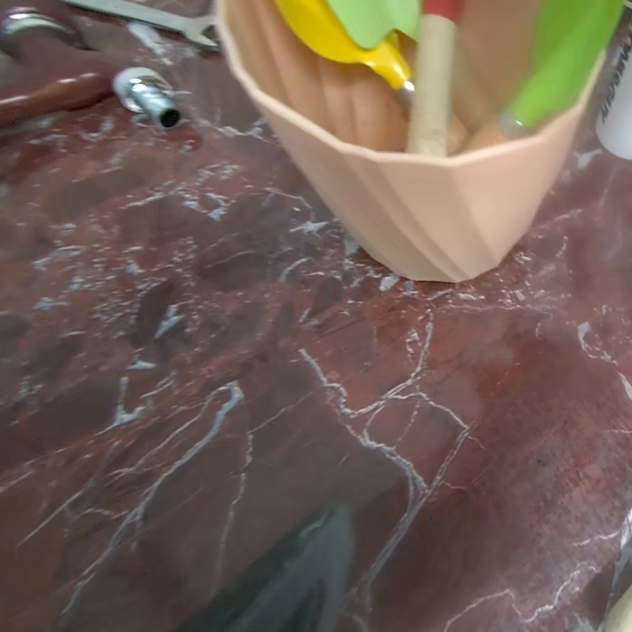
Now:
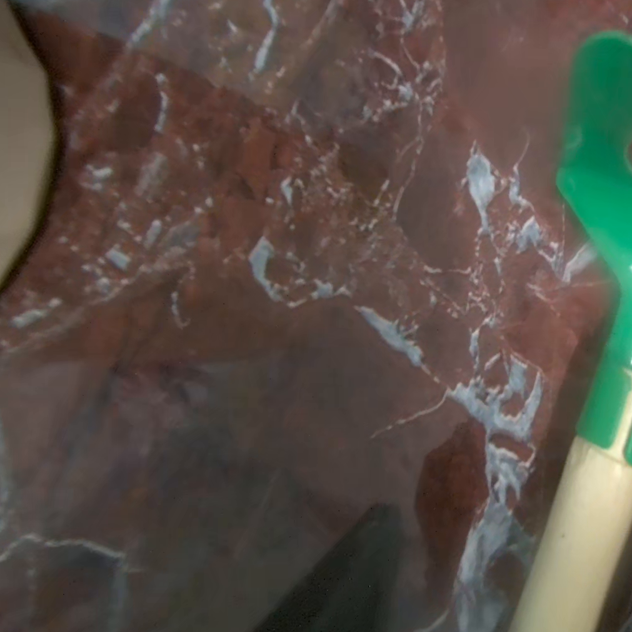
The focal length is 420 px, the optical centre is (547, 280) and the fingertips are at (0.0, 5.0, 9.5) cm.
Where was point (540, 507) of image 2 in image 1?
out of view
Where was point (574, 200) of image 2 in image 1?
out of view
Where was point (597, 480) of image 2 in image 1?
out of view
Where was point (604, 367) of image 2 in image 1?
out of view
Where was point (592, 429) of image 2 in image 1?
out of view
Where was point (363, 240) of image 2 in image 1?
[629, 346]
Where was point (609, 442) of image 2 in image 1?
out of view
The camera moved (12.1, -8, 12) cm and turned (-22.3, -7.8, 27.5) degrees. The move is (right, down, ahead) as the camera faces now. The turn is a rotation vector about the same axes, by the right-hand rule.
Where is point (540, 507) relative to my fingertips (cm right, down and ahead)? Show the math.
Same point in image 1: out of view, so can't triangulate
Depth ≈ 10.6 cm
Right of the camera ≈ -0.2 cm
Down from the camera ≈ 5.4 cm
Offset = (right, down, depth) − fingertips = (-0.2, 5.4, 10.6) − (0.0, 5.0, 9.5) = (-0.2, 0.4, 1.1) cm
Would closing now pinch that exact spot? maybe
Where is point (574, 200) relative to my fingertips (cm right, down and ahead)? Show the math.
Same point in image 1: out of view, so can't triangulate
Depth ≈ 10.6 cm
Right of the camera = (x − centre x) × depth / focal length = (574 − 547) × 10.6 / 420 = 0.7 cm
Down from the camera = (y − centre y) × depth / focal length = (200 − 280) × 10.6 / 420 = -2.0 cm
Offset = (right, down, depth) − fingertips = (0.7, -2.0, 10.6) − (0.0, 5.0, 9.5) = (0.7, -7.0, 1.1) cm
Would closing now pinch that exact spot? no
